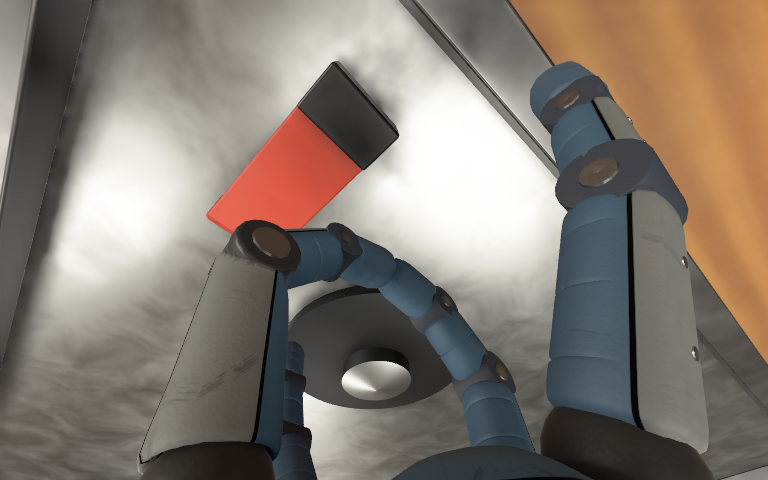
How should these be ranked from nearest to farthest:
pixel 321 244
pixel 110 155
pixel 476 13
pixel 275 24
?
pixel 321 244, pixel 476 13, pixel 275 24, pixel 110 155

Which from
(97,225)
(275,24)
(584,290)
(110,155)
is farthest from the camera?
(97,225)

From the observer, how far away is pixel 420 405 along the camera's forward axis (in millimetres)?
388

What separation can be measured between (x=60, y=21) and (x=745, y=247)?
61.0cm

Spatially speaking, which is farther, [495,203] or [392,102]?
[495,203]

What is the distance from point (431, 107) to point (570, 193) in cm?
14.4

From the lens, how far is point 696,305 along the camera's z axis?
0.26m

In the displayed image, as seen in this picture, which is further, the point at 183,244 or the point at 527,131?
the point at 183,244

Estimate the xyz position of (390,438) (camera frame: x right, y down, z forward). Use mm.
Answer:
(10, 302, 437)

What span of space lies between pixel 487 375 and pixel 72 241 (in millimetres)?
310

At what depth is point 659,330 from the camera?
0.04m

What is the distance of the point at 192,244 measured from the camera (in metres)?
0.23

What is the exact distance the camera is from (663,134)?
252 millimetres

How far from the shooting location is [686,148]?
0.853 feet

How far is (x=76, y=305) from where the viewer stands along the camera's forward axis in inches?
10.31

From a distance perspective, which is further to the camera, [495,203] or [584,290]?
[495,203]

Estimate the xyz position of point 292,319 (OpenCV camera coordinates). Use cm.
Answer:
(-9.0, 7.8, 28.4)

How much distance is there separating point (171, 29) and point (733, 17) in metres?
0.37

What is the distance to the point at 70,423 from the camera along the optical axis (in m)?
0.37

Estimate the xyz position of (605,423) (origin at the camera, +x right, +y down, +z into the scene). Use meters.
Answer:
(0.029, 0.024, 0.038)

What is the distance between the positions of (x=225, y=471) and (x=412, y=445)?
20.21 inches

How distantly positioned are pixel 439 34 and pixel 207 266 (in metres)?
0.24

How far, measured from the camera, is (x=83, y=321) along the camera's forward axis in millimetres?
273
